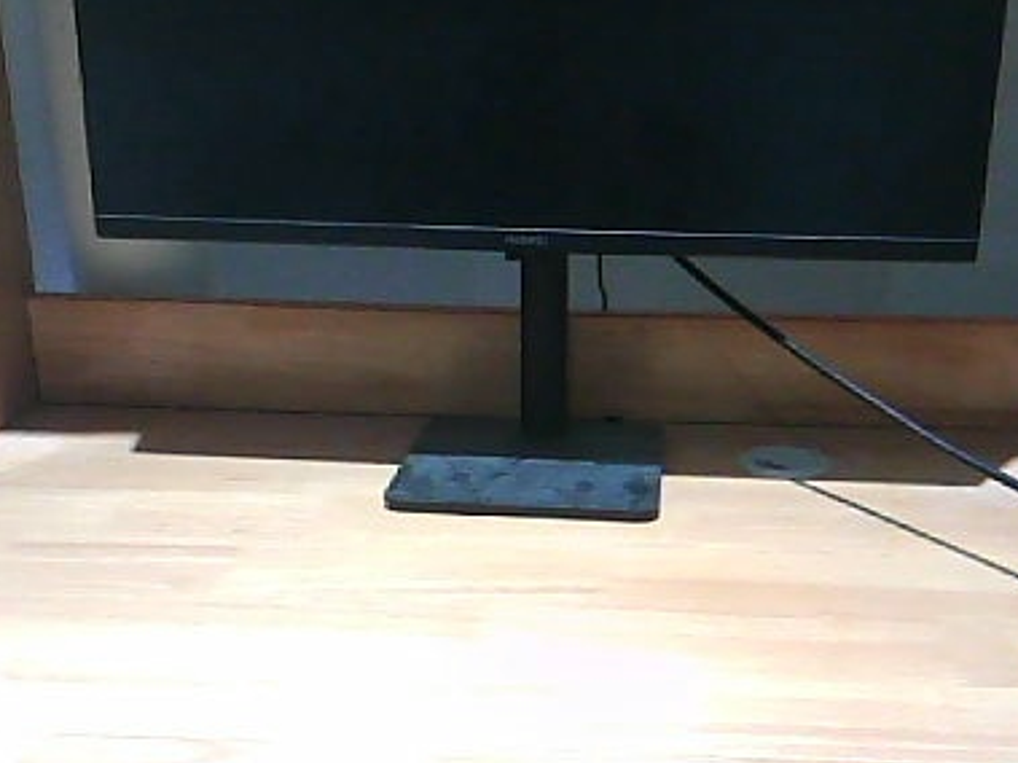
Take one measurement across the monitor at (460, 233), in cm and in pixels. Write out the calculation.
Real span: about 53.3 cm
Edges: (103, 233), (976, 233)
Span in the image = 976 - 103 = 873 px
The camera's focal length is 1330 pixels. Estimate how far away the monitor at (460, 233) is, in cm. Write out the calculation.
Distance from the camera = focal length * real span / span in the image = 1330 * 53.3 / 873 = 81.2 cm
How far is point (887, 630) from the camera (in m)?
0.685
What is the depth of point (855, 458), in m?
0.935
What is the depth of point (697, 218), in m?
0.816
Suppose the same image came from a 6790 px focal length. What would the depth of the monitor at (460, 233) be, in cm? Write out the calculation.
Distance from the camera = focal length * real span / span in the image = 6790 * 53.3 / 873 = 414.6 cm
